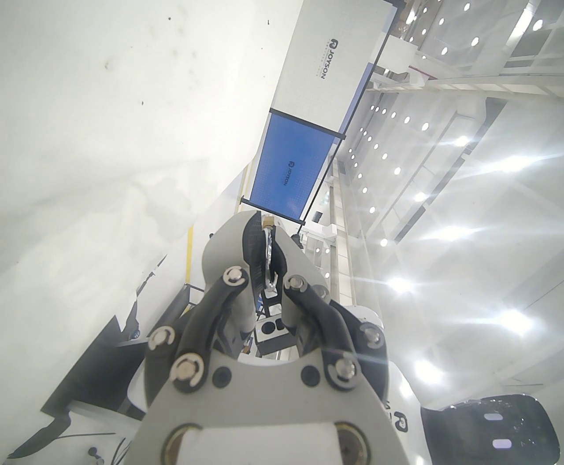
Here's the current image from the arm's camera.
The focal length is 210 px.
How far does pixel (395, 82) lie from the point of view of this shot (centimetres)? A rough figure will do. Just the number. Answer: 535
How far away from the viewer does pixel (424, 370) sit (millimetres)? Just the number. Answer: 3534
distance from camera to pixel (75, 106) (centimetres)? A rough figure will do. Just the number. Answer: 11
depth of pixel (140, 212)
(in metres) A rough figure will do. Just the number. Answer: 0.22
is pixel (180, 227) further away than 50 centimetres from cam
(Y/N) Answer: N
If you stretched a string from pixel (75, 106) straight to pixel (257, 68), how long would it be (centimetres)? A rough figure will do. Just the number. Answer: 35
